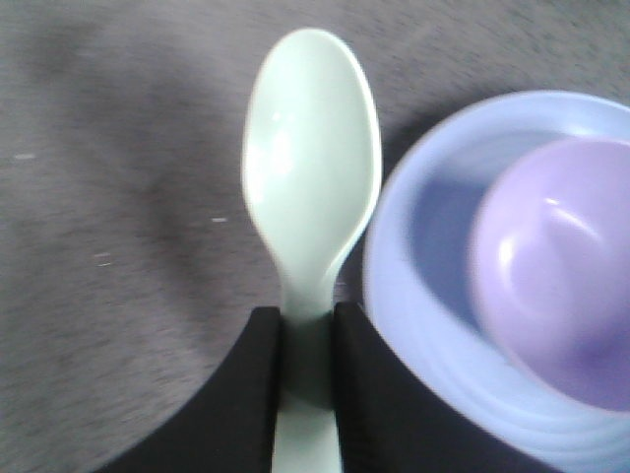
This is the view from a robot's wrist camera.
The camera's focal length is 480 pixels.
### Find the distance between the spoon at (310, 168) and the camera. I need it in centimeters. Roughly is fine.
13 centimeters

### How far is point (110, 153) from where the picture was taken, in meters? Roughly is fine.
0.30 meters

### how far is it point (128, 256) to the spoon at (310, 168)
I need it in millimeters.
189 millimeters

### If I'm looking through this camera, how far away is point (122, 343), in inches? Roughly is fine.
11 inches

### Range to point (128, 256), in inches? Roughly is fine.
11 inches

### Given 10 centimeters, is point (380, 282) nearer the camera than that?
No

